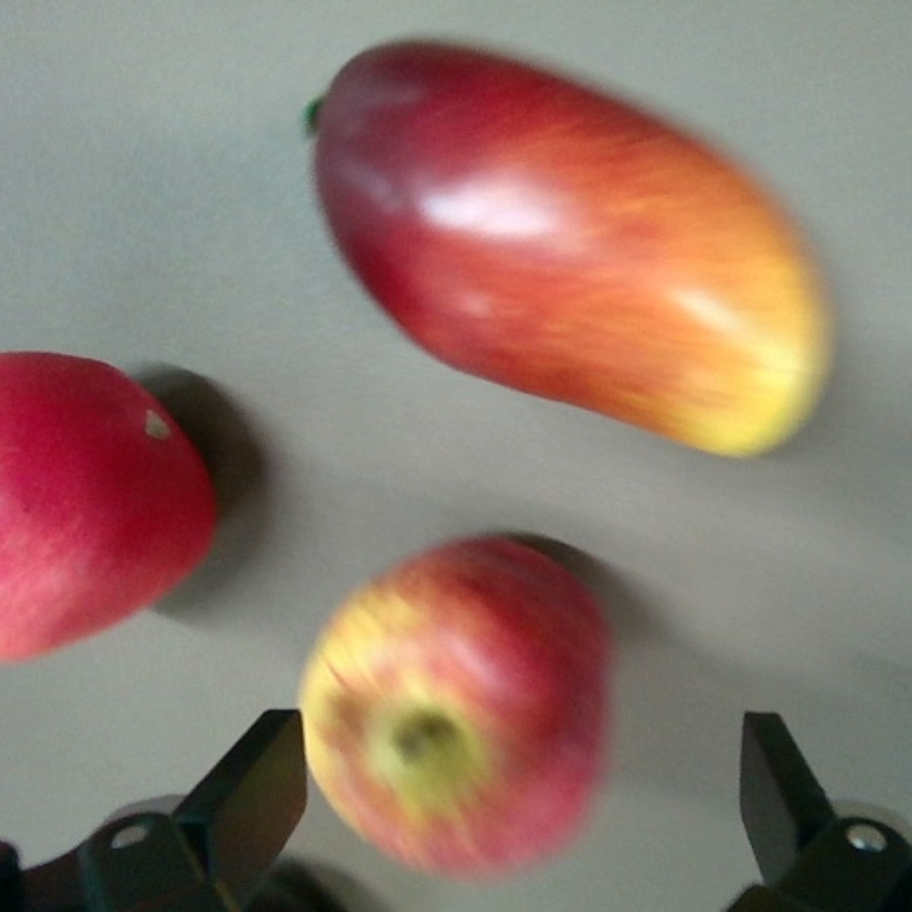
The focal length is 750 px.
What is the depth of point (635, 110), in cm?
15.0
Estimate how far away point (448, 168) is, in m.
0.143
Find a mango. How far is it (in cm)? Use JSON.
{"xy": [567, 240], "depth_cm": 14.2}
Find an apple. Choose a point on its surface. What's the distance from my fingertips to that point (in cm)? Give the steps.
Where the fingertips would meet: at (522, 753), depth: about 16.4 cm
Apple: at (457, 706), depth: about 15.5 cm
Ahead = object depth - fingertip depth = 15.5 - 16.4 = -0.9 cm
Right of the fingertips: about -1.3 cm
Down from the fingertips: about -1.3 cm
Total distance = sqrt(ahead^2 + right^2 + down^2) = sqrt((-0.9)^2 + (-1.3)^2 + (-1.3)^2) = 2.0 cm
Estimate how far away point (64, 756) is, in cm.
26.0
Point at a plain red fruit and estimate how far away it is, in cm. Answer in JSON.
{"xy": [56, 500], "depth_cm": 16.8}
